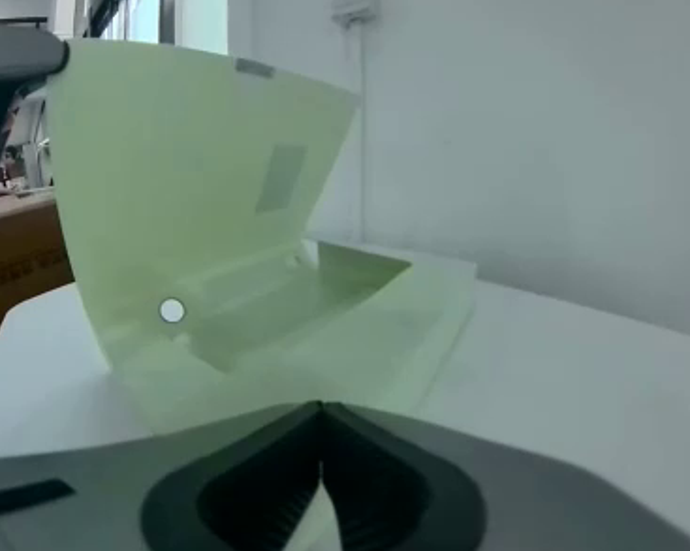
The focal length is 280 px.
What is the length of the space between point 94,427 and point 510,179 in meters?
0.591

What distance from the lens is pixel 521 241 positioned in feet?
1.407

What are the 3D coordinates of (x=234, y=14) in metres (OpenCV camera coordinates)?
(-0.282, -0.685, 0.537)

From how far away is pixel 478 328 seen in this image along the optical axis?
0.986ft

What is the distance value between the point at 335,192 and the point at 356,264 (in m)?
0.273

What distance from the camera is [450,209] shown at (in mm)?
479

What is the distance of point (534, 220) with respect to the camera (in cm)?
40.8

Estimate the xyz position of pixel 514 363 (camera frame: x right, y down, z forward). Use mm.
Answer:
(161, 84, 244)

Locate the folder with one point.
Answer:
[286,269]

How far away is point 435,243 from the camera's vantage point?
0.515 meters

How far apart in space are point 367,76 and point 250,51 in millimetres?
343

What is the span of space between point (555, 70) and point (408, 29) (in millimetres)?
257

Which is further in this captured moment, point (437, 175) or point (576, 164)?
point (437, 175)

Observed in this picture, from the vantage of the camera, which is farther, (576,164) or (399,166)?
(399,166)

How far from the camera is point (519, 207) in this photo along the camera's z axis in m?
0.414

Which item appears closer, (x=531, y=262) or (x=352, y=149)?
(x=531, y=262)

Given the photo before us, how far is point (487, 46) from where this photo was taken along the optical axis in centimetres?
34.8

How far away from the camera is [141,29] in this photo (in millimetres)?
1290
